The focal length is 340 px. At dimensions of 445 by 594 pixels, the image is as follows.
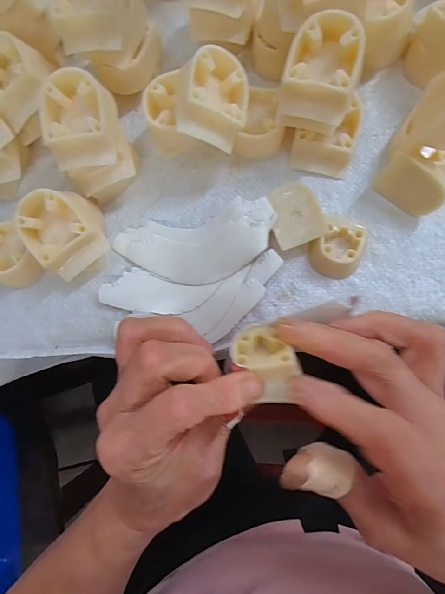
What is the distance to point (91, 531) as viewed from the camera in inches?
7.80

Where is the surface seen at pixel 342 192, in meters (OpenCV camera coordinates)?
(0.094, -0.082, 0.268)

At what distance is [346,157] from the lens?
259 millimetres

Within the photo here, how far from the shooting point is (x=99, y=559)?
0.19 meters

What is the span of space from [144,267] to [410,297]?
0.658ft

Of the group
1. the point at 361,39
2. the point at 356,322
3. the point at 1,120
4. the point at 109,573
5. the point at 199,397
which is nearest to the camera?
the point at 199,397

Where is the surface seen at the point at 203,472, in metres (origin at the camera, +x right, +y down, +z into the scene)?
(-0.009, 0.086, 0.168)

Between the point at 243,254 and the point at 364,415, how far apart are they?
0.14 m

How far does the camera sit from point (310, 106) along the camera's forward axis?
0.23 m

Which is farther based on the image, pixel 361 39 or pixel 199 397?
pixel 361 39

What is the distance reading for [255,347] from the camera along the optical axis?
0.18 m

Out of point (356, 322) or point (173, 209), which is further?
point (173, 209)

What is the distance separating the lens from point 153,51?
274 millimetres

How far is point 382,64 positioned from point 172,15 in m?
0.19

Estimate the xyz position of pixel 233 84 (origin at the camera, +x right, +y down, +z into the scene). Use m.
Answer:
(0.008, -0.152, 0.244)

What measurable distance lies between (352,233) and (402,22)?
158mm

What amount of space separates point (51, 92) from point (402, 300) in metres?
0.29

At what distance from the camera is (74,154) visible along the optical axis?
0.807ft

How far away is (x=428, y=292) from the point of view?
0.25 meters

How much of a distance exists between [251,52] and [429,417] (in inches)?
11.71

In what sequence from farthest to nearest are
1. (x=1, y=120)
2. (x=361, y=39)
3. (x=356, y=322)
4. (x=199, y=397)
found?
(x=1, y=120) → (x=361, y=39) → (x=356, y=322) → (x=199, y=397)

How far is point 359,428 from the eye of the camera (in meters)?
0.13

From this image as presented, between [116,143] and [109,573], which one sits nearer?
[109,573]
